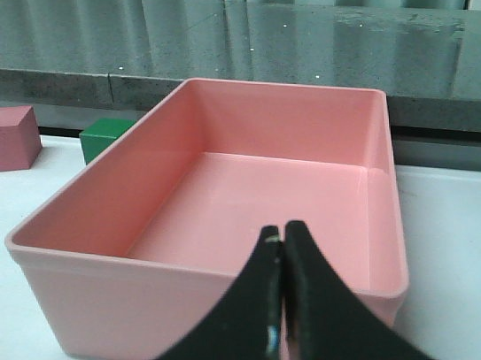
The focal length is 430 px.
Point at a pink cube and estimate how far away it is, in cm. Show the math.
Location: (20, 143)
Endpoints: (20, 106), (20, 169)
Size in pixels = 169 − 106 = 63 px
True size ≈ 7.7 cm
Distance = focal length × true size ÷ size in pixels = 430 × 7.7 ÷ 63 = 52.6 cm
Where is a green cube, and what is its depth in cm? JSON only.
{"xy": [97, 136], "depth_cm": 49.1}
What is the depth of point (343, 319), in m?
0.071
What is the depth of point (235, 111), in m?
0.526
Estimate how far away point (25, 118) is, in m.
0.525
